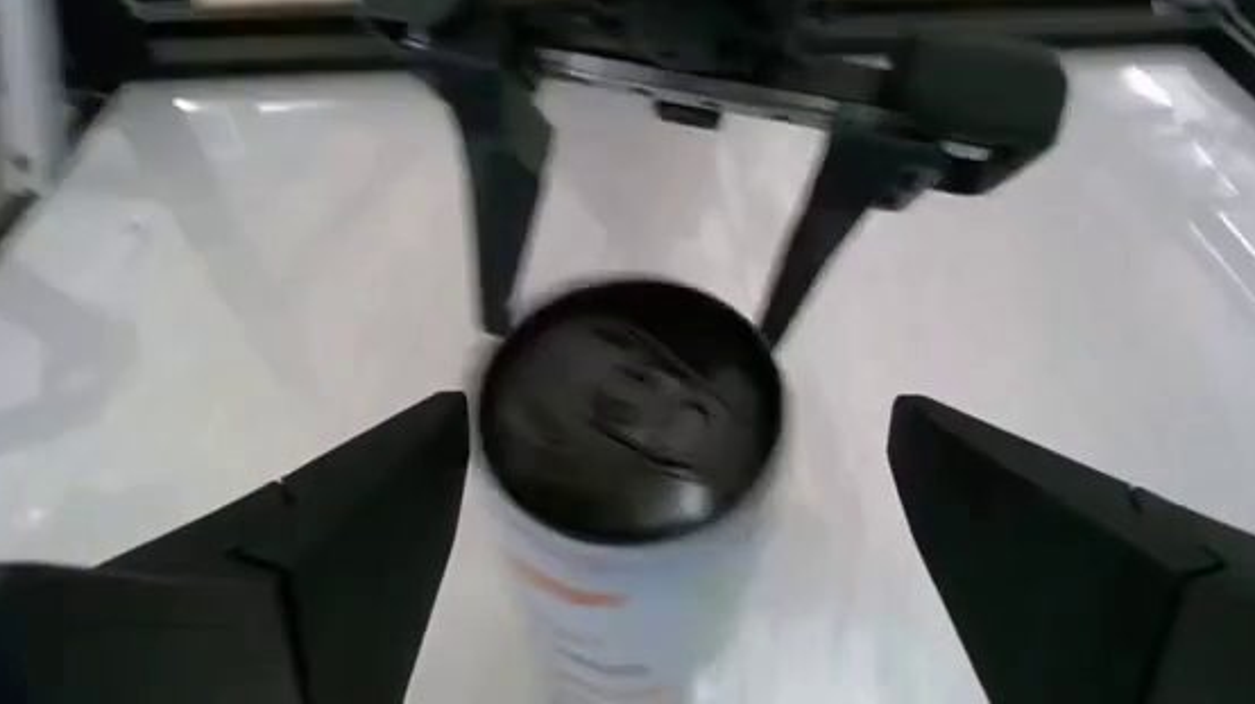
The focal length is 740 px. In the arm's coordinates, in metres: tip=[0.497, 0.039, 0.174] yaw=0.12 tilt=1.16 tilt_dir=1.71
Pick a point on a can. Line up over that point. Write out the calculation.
Can: pixel (630, 397)
Spot straight below the gripper: (686, 465)
Offset right in the picture ≈ -0.009 m
Offset up in the picture ≈ 0.012 m
Picture right, in the arm's axes = (cos(yaw), sin(yaw)) = (cos(0.12), sin(0.12)) = (0.993, 0.120)
Picture up, in the arm's axes = (-sin(yaw), cos(yaw)) = (-0.120, 0.993)
Move = offset right × picture right + offset up × picture up = -0.009 × (0.993, 0.120) + 0.012 × (-0.120, 0.993) = (-0.010, 0.011) m
Target = tip + move = (0.497, 0.039) + (-0.010, 0.011) = (0.487, 0.050) m
Length of the move = √((-0.010)² + 0.011²) = 0.015 m
Lined up before moving (within 0.02 m)? 0.015 < 0.02, so yes
